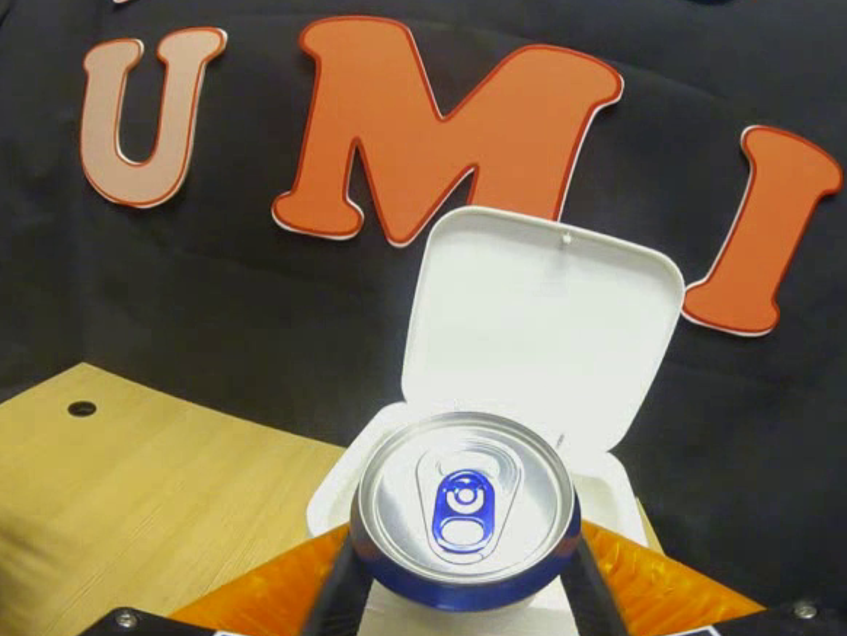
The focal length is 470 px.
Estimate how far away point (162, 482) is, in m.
0.47
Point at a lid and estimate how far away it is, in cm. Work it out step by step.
Pixel: (547, 300)
Edge pixels: (416, 289), (657, 366)
Size in the image = √((657 − 416)² + (366 − 289)²) = 253 px
Actual size ≈ 19.0 cm
Distance = focal length × actual size / size in the image = 470 × 19.0 / 253 = 35.3 cm
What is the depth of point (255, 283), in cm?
57.9
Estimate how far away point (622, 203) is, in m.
0.47
